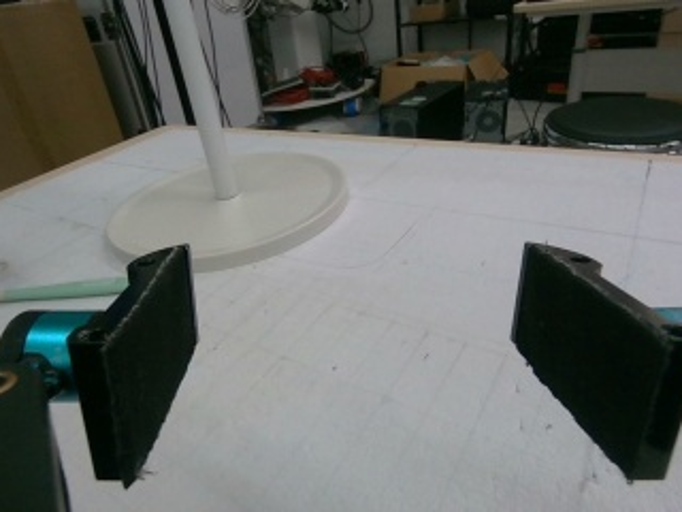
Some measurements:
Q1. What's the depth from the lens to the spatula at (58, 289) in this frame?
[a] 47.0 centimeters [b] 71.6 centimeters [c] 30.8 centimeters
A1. c

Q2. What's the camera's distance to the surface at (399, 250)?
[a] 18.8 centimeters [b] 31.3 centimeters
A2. b

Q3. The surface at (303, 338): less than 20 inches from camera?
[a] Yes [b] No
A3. a

